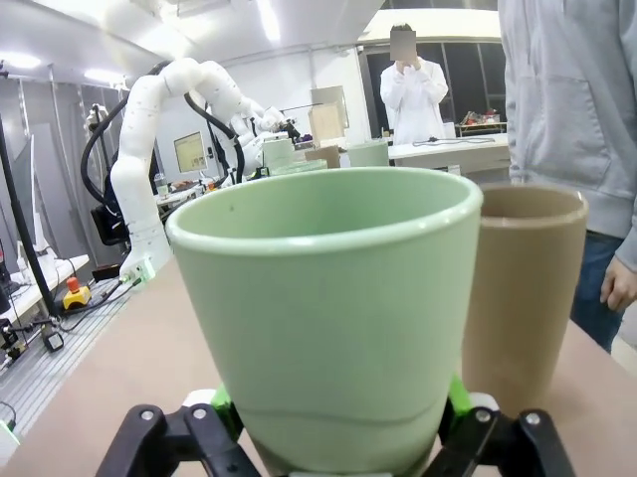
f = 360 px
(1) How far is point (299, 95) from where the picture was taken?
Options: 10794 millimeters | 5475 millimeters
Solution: 5475 millimeters
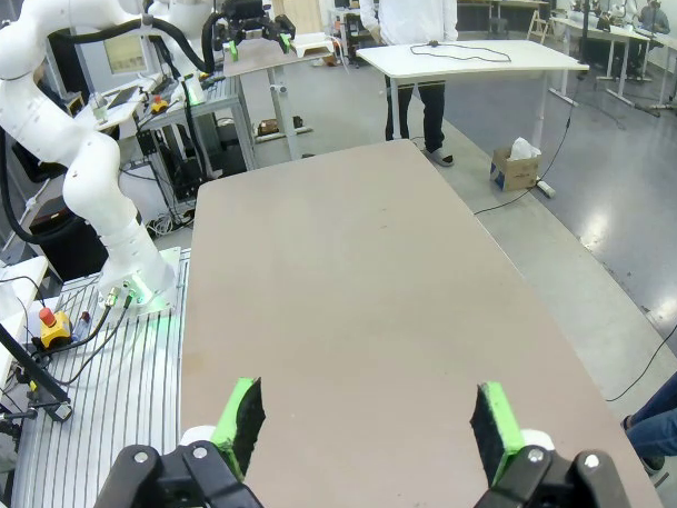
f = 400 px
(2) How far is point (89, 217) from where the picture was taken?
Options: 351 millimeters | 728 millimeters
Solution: 728 millimeters
